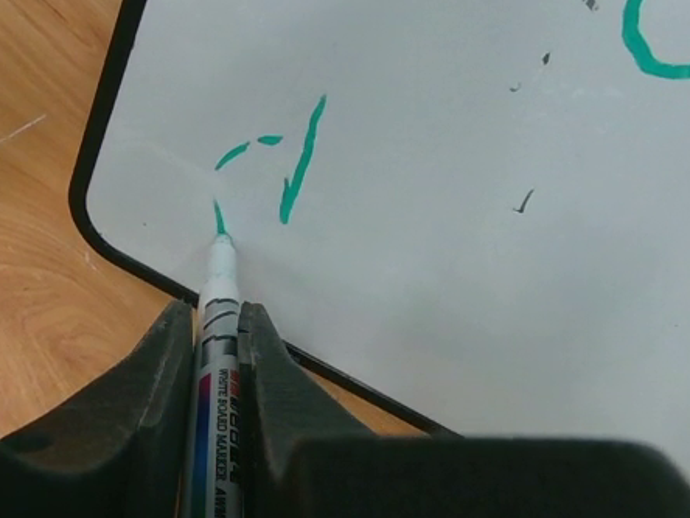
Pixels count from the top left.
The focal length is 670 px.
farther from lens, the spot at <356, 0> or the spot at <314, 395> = the spot at <356, 0>
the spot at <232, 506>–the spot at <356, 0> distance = 10.7 centimetres
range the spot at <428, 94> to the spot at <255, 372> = 8.5 centimetres
